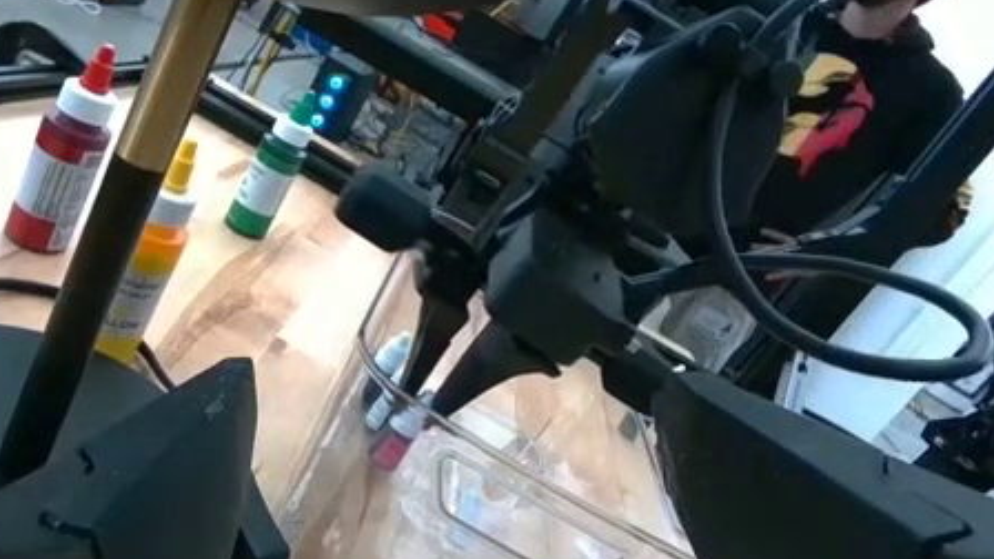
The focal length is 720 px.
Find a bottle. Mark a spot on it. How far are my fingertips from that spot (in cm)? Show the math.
Where the fingertips would meet: at (465, 395), depth ≈ 11.0 cm
Bottle: at (74, 138), depth ≈ 39.3 cm
Ahead = object depth − fingertip depth = 39.3 − 11.0 = 28.3 cm
Right of the fingertips ≈ -18.8 cm
Down from the fingertips ≈ -9.1 cm
Total distance = √(ahead² + right² + down²) = √(28.3² + (-18.8)² + (-9.1)²) = 35.2 cm
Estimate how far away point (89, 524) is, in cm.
5.9
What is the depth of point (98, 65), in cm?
38.6
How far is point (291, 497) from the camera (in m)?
0.34
